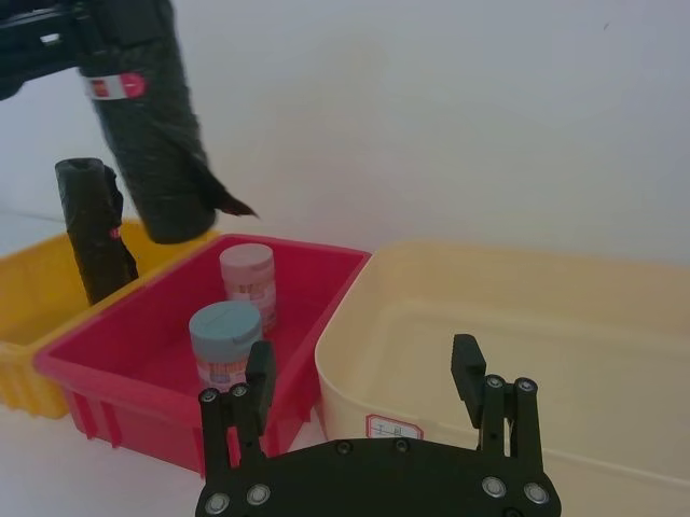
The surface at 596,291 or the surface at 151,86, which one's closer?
surface at 151,86

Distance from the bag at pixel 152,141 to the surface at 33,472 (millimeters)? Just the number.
246

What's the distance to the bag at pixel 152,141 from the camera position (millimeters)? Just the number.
209

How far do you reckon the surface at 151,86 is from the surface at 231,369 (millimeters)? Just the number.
185

